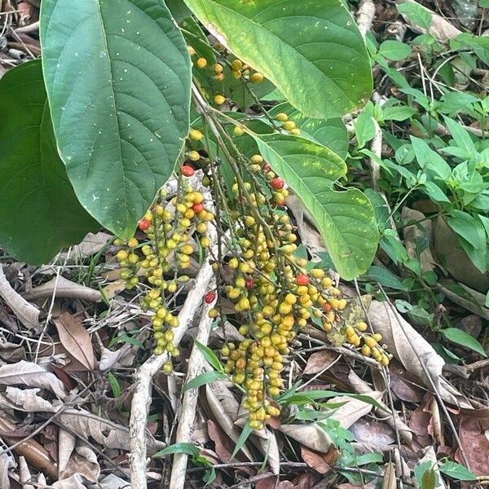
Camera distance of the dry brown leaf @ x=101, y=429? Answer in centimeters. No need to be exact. ~132 centimeters
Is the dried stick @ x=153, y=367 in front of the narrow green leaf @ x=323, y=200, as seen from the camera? no
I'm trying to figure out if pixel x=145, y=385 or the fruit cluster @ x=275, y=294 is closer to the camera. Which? the fruit cluster @ x=275, y=294
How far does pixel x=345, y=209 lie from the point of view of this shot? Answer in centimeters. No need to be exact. ~95 centimeters
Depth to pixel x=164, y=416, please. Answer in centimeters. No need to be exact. ~136 centimeters
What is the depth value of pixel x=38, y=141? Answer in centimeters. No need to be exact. ~99 centimeters
